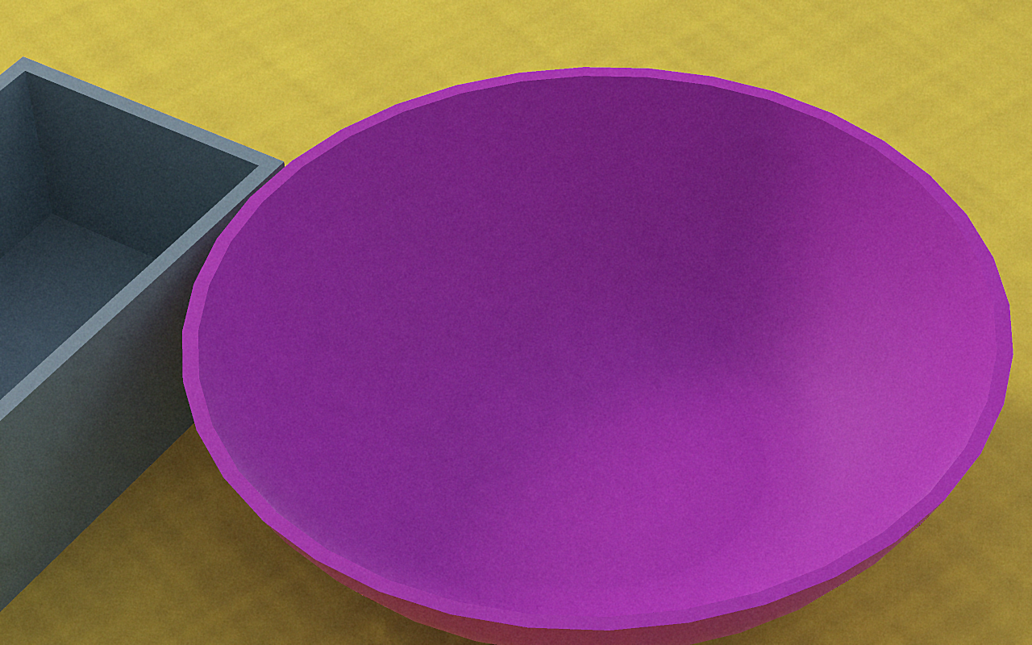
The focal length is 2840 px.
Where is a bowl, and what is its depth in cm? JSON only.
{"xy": [597, 355], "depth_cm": 57.9}
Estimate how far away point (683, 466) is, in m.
0.555
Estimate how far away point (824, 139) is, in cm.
57.2
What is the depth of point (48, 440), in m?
0.532
